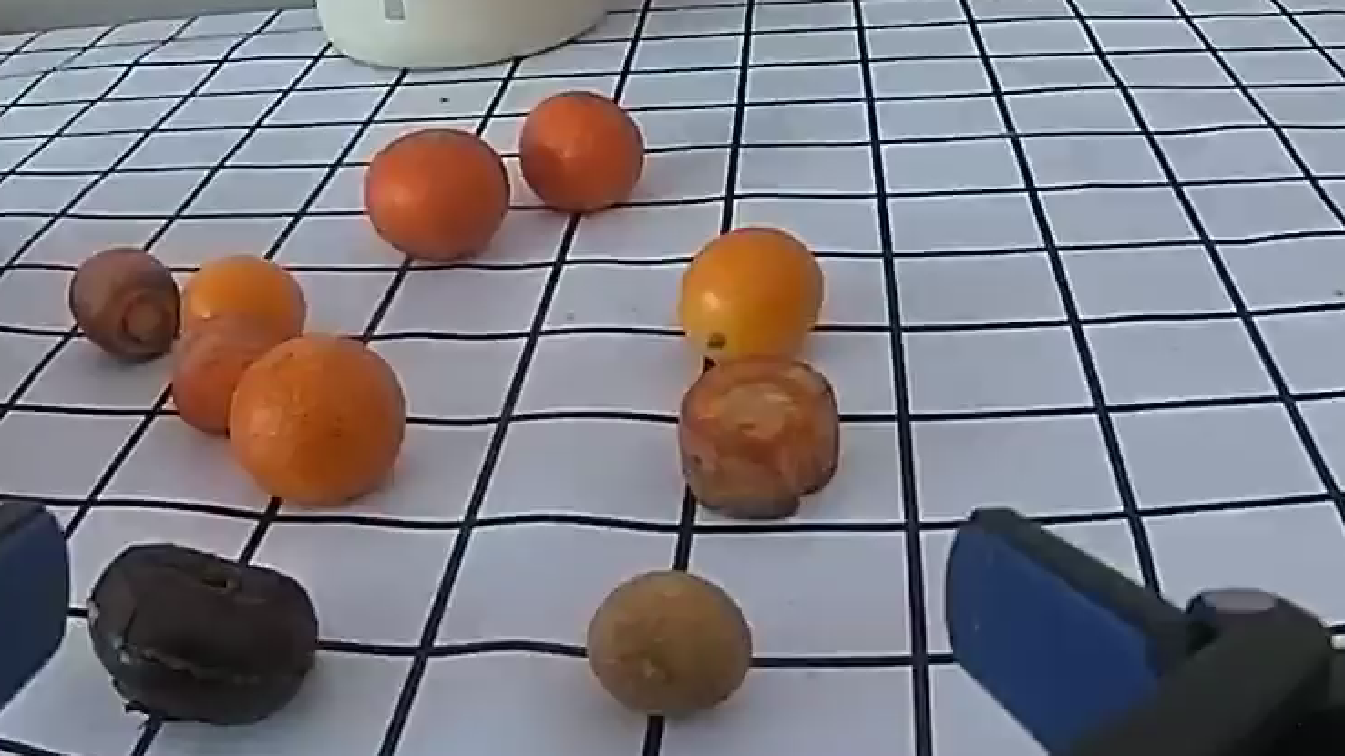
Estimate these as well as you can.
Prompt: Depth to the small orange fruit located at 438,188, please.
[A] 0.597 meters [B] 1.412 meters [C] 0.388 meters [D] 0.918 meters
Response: [C]

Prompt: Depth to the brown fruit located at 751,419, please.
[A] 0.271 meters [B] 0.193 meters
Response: [A]

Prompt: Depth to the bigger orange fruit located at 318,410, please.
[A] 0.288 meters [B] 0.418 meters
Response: [A]

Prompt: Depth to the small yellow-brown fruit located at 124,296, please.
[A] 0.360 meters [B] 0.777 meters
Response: [A]

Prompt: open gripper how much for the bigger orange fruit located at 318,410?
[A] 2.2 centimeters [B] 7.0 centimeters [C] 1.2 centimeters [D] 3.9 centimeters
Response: [D]

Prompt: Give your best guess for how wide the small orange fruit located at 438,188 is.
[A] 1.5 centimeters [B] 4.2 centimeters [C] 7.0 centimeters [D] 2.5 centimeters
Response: [B]

